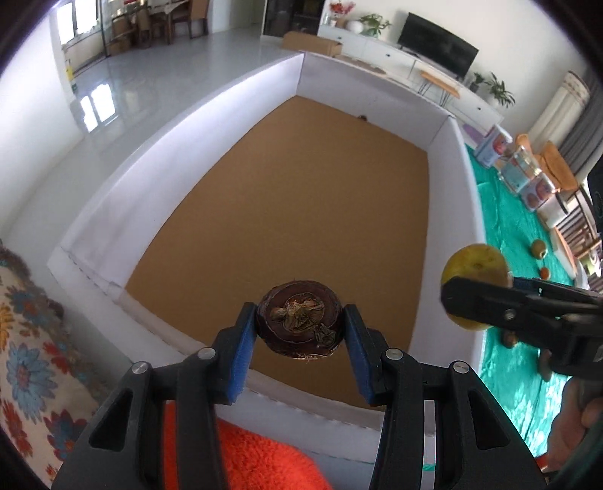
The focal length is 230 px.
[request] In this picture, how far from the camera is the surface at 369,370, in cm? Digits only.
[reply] 7.0
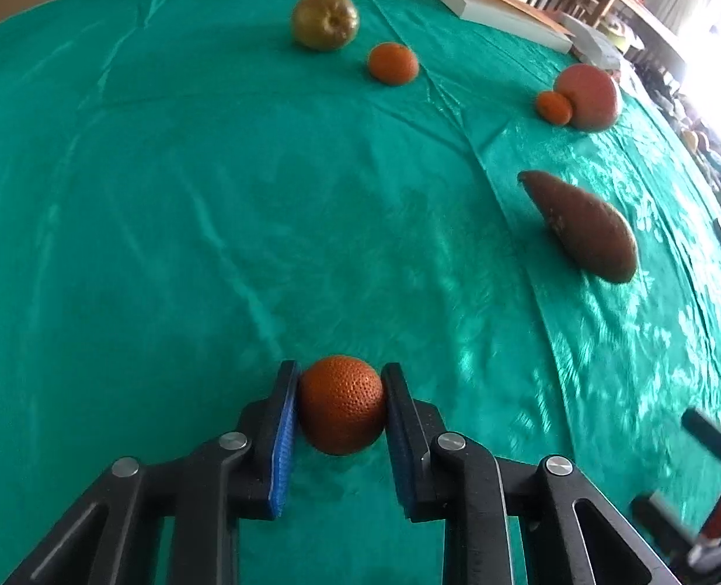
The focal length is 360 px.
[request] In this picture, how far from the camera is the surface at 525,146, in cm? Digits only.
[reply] 22.8
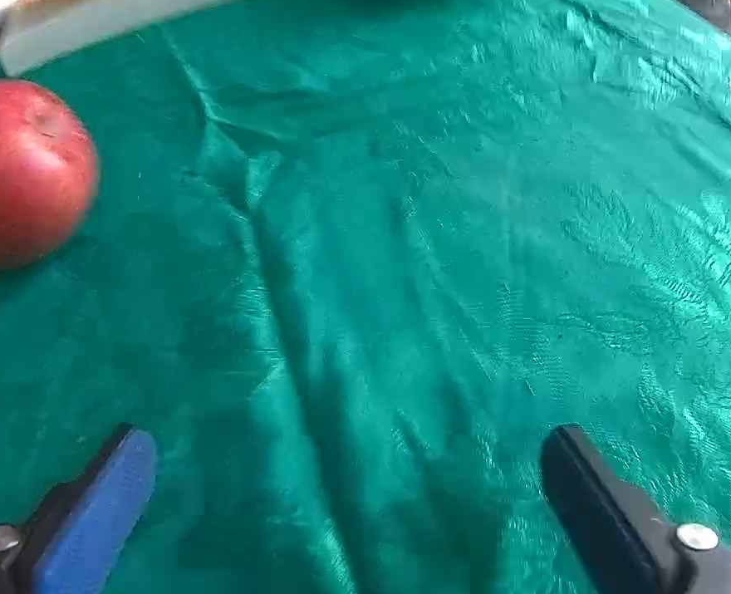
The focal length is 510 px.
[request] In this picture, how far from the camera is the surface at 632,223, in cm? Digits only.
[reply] 16.7
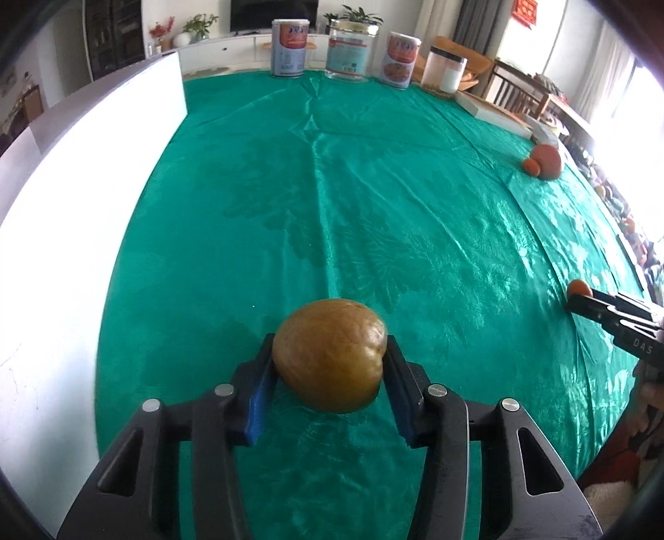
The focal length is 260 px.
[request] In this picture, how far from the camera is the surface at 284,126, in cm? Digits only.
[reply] 24.7
